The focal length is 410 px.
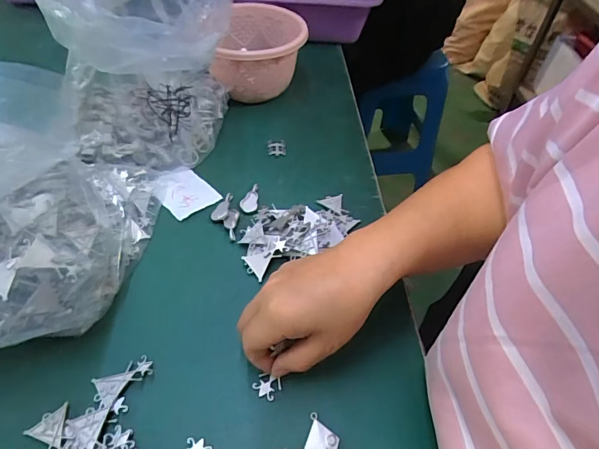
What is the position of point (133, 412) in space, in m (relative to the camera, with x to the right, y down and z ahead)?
(-0.122, 0.137, 0.298)

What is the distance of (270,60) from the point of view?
0.495m

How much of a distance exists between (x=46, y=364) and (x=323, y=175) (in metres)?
0.324

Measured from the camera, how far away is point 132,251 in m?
0.389

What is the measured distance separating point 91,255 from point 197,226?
12.0 cm

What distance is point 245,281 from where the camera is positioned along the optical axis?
1.252ft

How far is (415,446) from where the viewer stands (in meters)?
0.293

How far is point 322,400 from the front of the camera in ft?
1.020

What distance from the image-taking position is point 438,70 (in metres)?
1.070

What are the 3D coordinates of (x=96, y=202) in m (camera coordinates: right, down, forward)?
(-0.178, -0.019, 0.357)

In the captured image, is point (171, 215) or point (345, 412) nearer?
point (345, 412)

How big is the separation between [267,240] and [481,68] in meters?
1.607

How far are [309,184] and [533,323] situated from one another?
0.967 ft

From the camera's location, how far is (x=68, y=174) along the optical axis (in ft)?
1.169

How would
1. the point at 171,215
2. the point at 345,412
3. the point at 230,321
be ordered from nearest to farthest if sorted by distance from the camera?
the point at 345,412, the point at 230,321, the point at 171,215

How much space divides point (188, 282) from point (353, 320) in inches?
6.63

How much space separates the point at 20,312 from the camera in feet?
0.949

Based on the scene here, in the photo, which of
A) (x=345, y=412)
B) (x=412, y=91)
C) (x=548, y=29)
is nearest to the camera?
(x=345, y=412)

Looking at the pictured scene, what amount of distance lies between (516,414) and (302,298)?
13.9cm

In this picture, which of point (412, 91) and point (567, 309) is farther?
point (412, 91)

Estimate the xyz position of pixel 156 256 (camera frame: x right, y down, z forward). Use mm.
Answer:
(-138, 31, 394)

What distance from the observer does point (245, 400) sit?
1.016 ft

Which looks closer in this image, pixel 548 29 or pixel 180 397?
pixel 180 397
